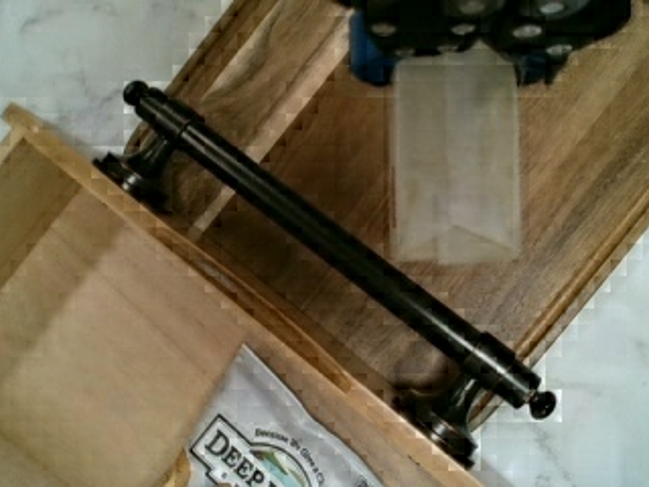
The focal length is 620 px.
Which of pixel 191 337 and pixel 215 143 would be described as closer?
pixel 215 143

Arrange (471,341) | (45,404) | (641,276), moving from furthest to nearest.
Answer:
(45,404) → (641,276) → (471,341)

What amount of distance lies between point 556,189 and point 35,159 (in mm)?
327

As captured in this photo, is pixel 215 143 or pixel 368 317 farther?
pixel 368 317

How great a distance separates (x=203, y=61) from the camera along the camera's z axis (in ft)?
1.488

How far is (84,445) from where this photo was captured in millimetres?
420

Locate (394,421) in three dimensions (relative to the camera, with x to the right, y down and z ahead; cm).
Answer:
(3.5, 8.9, 31.5)

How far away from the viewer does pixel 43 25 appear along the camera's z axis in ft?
1.625

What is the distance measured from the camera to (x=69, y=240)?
0.441m

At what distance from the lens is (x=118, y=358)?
424 millimetres

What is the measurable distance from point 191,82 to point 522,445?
0.336 meters

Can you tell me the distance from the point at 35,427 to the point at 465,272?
1.008ft

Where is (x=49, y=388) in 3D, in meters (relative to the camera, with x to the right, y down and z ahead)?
(-0.188, 0.099, 0.429)

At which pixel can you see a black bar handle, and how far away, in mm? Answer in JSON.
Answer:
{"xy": [337, 252], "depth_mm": 352}

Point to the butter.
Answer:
(457, 161)

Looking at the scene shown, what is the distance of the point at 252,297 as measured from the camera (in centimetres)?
35.4

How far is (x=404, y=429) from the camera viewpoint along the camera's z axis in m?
0.315

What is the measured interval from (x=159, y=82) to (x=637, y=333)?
1.236ft

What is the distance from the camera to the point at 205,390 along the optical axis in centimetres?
41.1

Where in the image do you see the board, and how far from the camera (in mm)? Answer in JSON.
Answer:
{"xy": [611, 161], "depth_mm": 400}
